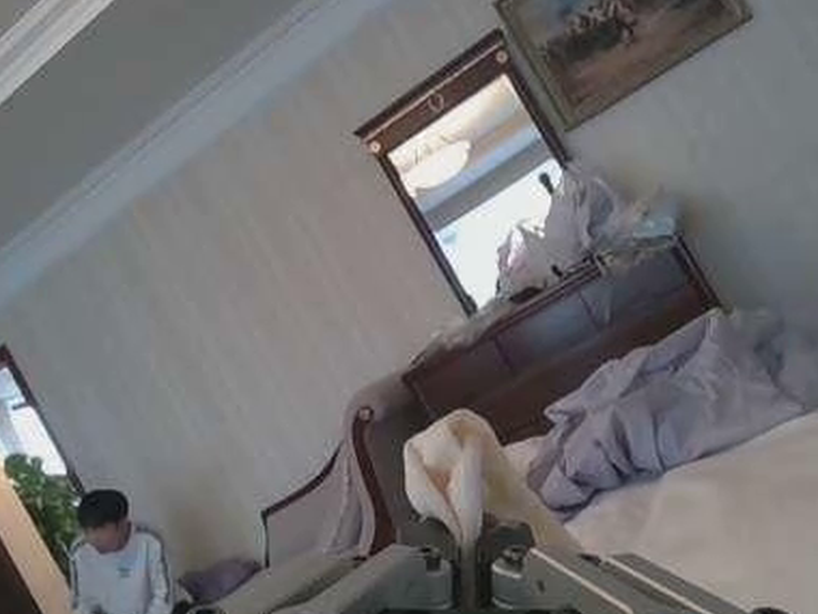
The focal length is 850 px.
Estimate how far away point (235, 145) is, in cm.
392.7
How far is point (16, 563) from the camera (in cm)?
483.1
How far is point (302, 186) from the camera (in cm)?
384.7
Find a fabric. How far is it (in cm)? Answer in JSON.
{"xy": [121, 584], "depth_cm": 370.0}
